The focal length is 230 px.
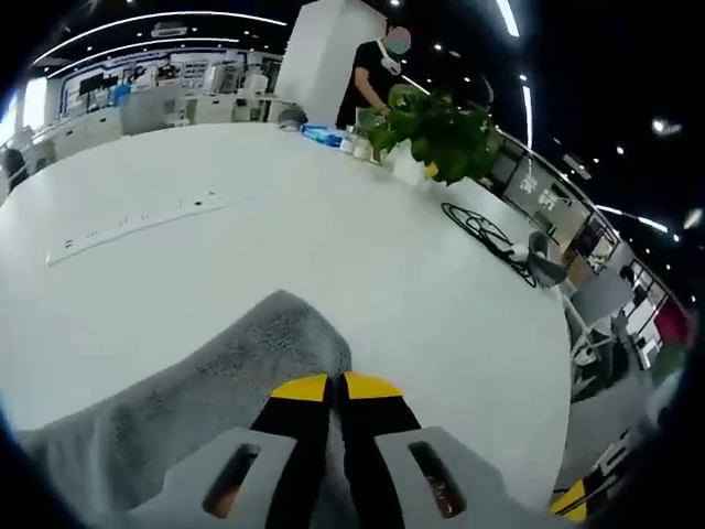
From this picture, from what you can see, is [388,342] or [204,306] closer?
[204,306]

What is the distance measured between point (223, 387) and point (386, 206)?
39.3cm

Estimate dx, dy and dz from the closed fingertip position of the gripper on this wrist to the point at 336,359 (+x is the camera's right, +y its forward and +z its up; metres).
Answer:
(-0.002, -0.005, 0.000)

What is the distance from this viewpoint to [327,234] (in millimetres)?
292

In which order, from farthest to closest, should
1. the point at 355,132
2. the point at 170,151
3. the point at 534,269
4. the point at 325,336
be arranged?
the point at 355,132 > the point at 534,269 > the point at 170,151 > the point at 325,336

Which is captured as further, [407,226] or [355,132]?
[355,132]

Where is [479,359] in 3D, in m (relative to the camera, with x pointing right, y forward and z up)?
(0.149, 0.210, -0.101)

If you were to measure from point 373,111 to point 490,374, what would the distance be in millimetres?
641

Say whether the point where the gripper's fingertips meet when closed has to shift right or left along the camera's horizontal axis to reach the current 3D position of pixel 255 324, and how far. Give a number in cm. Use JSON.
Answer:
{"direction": "left", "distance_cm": 5.1}

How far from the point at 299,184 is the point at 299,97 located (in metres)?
3.03

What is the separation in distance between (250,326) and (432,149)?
51.9 cm

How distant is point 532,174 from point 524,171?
0.21 meters

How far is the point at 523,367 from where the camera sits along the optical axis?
0.22 m

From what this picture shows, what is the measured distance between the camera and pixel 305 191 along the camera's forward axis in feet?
1.21

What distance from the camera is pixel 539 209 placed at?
3794mm

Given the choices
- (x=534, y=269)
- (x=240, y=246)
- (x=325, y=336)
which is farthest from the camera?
(x=534, y=269)

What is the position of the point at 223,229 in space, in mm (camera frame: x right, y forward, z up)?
(-138, 238, 43)

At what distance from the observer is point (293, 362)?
11.8 centimetres

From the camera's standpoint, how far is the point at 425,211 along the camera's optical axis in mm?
481

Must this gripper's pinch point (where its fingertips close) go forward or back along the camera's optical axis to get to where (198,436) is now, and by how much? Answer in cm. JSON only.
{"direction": "back", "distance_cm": 4.5}

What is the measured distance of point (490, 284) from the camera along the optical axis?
0.34 metres

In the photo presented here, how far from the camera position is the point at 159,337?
128mm

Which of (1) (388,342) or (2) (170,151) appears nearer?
(1) (388,342)

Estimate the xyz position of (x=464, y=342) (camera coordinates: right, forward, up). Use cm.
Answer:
(13.3, 22.4, -8.3)

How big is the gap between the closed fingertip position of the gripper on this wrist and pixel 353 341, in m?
0.07

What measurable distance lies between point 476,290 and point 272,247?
29.0 centimetres

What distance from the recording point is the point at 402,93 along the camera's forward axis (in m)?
0.51
